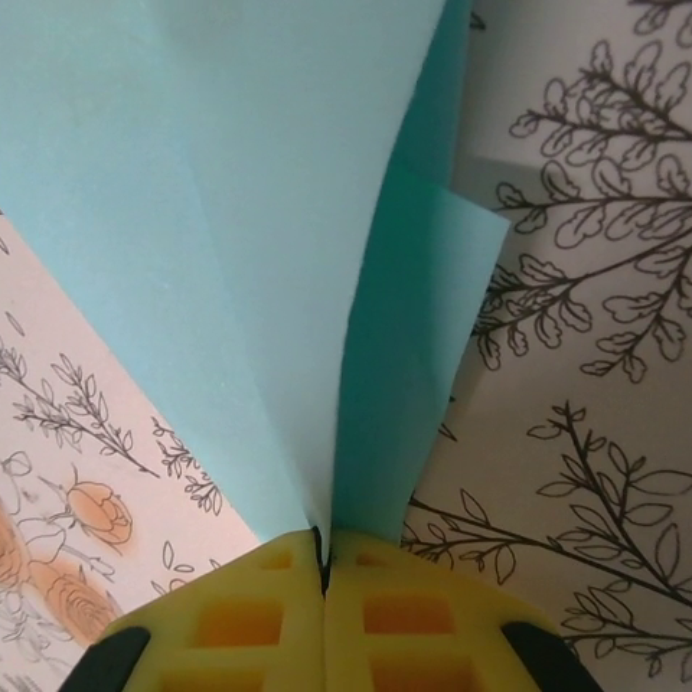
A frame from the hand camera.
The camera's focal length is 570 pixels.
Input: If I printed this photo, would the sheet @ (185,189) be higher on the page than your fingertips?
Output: Yes.
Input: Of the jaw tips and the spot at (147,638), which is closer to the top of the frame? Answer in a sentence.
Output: The jaw tips are nearer the top of the frame than the spot at (147,638).
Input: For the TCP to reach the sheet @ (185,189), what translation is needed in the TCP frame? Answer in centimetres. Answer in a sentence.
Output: Go 2.0 centimeters left, 5.8 centimeters up and 1.5 centimeters forward.
